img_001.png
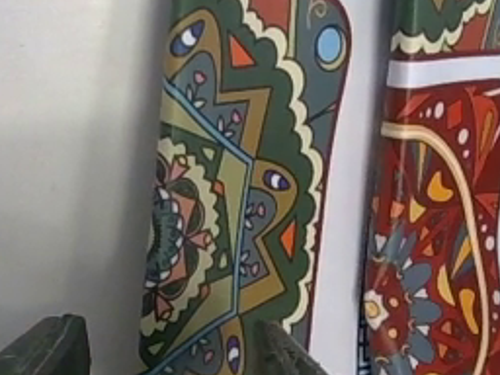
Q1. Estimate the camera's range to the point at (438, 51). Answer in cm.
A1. 19.1 cm

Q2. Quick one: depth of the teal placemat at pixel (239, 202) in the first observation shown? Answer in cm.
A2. 16.4 cm

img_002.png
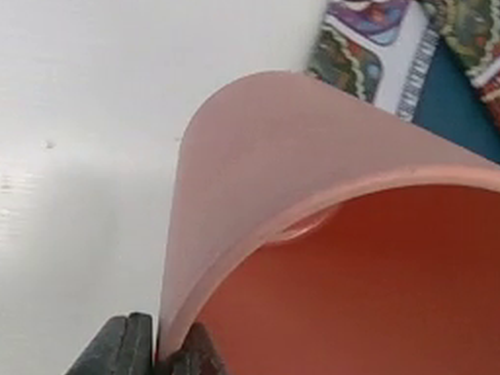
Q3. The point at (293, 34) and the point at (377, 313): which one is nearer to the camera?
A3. the point at (377, 313)

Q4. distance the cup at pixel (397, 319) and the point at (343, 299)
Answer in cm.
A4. 2.3 cm

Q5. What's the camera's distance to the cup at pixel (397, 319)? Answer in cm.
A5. 20.1 cm

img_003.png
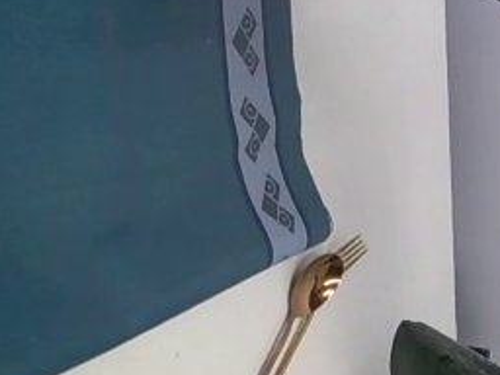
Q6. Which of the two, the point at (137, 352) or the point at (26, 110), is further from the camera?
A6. the point at (137, 352)

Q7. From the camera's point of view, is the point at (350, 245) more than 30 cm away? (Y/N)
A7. Y

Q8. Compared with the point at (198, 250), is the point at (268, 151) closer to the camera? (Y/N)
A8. N

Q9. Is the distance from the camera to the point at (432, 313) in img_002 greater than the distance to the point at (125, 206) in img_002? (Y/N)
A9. N

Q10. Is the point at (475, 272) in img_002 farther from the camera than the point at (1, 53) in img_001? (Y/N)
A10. Y

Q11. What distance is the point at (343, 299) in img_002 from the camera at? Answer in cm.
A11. 22.0 cm

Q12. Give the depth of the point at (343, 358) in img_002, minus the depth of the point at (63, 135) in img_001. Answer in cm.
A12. 5.5 cm

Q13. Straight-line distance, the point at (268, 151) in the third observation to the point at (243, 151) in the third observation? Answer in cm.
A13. 3.0 cm

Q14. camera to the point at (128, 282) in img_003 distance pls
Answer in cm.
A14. 38.0 cm

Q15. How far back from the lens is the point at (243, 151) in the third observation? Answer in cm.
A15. 48.4 cm

